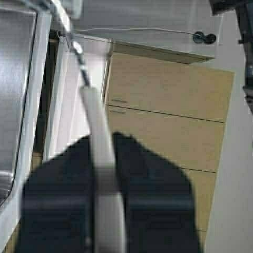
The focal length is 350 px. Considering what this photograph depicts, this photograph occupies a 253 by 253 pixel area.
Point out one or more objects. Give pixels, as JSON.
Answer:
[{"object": "white handle", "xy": [102, 169]}]

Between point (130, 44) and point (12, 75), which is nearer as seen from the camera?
point (12, 75)

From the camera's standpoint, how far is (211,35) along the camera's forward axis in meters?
1.968

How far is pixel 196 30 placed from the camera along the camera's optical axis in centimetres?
196.5

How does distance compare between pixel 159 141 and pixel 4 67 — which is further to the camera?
pixel 159 141

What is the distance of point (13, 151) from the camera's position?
72.3cm

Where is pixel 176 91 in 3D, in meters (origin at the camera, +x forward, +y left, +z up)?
(2.361, -0.335, 0.234)

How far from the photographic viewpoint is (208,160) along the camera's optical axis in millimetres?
2448

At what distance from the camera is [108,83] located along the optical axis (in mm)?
2281

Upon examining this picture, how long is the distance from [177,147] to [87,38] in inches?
38.12

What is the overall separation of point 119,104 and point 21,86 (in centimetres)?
161.4

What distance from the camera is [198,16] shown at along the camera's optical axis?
196.0cm

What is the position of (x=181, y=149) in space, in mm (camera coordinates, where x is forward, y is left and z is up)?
(2405, -379, -157)

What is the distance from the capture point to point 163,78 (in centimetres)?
233.7

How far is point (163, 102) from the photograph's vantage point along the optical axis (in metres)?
2.352

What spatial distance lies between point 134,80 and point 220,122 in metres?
0.664

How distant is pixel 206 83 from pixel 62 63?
968 mm
